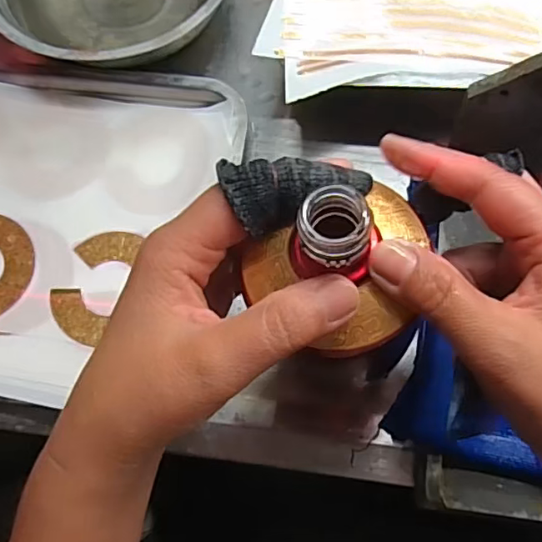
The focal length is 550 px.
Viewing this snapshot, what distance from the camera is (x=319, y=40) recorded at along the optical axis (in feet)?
1.302

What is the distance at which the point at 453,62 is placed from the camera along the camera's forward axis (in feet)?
1.239

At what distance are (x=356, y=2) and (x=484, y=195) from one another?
263 mm

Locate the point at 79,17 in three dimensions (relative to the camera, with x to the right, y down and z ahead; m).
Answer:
(-0.153, -0.205, 0.483)

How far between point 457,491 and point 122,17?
447 mm

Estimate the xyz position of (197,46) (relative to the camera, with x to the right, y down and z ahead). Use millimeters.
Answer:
(-57, -183, 473)

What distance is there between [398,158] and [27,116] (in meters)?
0.347

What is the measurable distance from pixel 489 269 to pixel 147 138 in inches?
11.98

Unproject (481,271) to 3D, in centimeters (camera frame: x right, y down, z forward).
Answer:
(9.2, 0.1, 23.0)

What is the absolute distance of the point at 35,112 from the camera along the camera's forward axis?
462 millimetres

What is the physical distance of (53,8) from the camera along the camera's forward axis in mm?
482

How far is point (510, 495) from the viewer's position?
0.318 m

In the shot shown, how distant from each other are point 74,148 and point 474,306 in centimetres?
36.1

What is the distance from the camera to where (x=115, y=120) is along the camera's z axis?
45.5cm

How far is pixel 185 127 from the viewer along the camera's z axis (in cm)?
44.2

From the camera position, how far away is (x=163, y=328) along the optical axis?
0.203 metres

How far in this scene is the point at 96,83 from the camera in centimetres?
46.2
